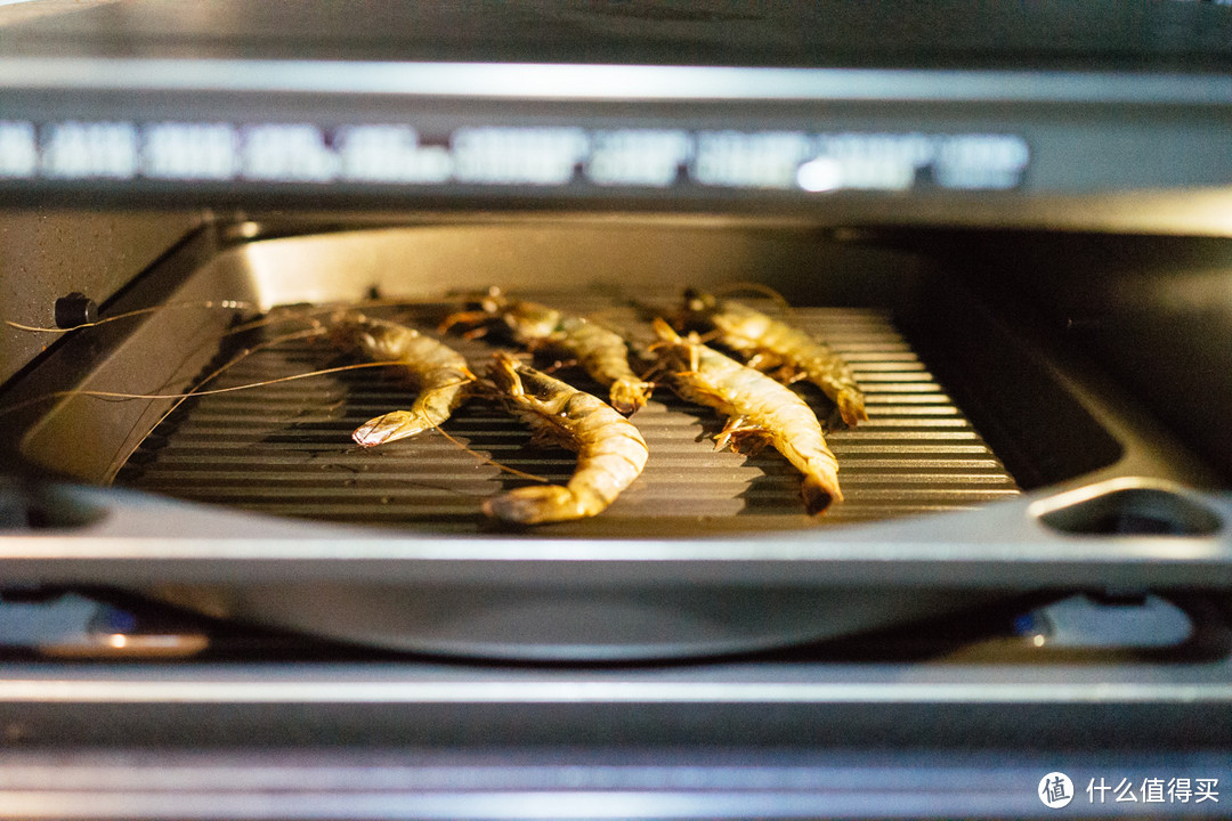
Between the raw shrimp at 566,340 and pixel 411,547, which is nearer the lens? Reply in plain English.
The nearer to the camera, of pixel 411,547 and the raw shrimp at 566,340, is pixel 411,547.
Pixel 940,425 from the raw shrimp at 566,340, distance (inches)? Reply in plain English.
distance from pixel 940,425 to the raw shrimp at 566,340 is roughly 6.1 in
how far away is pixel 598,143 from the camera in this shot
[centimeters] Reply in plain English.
In this image, the depth of pixel 598,143 is roughly 27.0 cm.
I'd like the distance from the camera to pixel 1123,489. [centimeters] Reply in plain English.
From the lens, pixel 1123,489 is about 32.2 cm away.
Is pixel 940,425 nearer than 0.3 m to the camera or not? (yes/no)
No.
